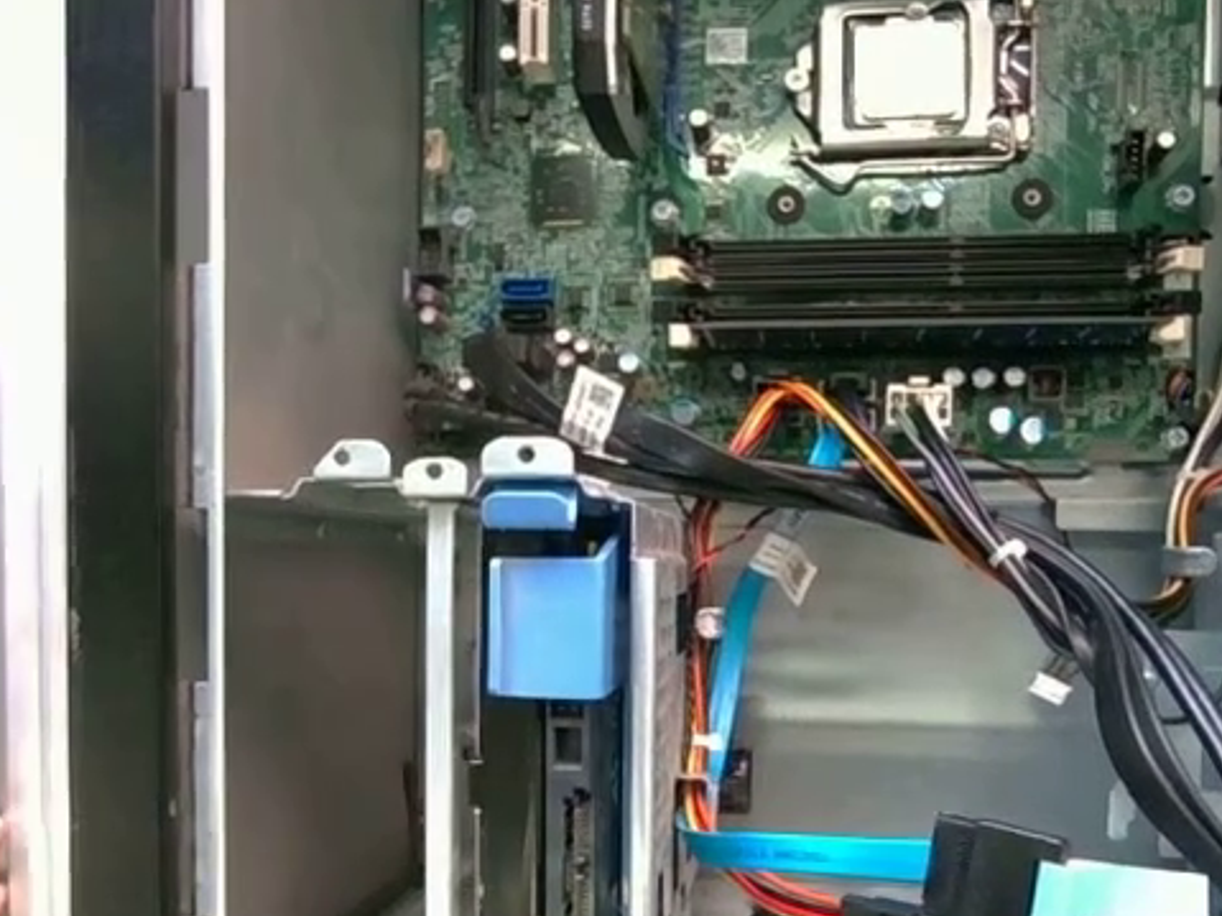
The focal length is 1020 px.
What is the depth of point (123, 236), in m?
0.178
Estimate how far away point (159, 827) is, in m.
0.181
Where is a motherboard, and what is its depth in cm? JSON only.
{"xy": [883, 190], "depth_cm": 31.2}
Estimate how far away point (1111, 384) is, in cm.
30.6
